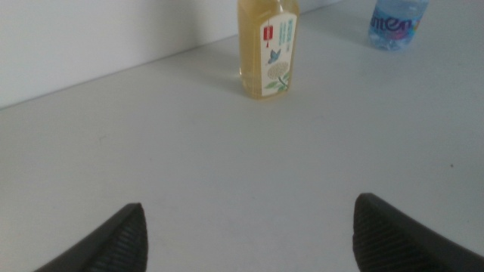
Please report the distance between the fingertips and the bottle at (268, 16).
(a) 27 centimeters (b) 14 centimeters
Answer: a
